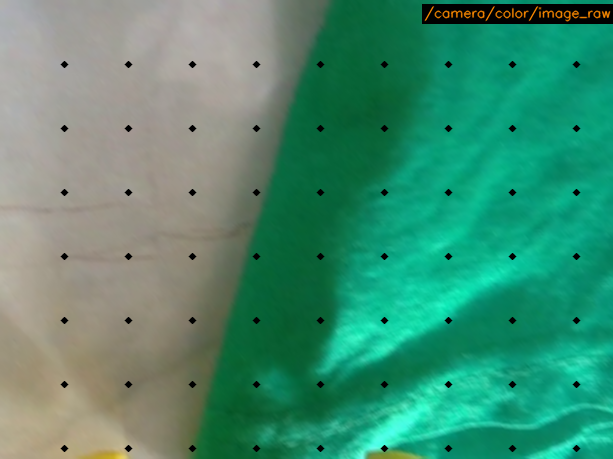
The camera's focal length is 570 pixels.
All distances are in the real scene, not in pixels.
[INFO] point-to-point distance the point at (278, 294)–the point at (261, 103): 3.1 cm
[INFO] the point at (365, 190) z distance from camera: 8.3 cm
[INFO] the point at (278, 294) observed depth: 8.8 cm
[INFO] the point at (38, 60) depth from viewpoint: 6.0 cm
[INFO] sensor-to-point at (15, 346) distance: 7.4 cm
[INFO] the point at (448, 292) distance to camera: 10.0 cm
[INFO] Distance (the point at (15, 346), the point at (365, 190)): 5.4 cm
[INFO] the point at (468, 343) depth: 10.8 cm
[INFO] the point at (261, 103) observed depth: 7.3 cm
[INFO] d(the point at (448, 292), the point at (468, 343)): 1.5 cm
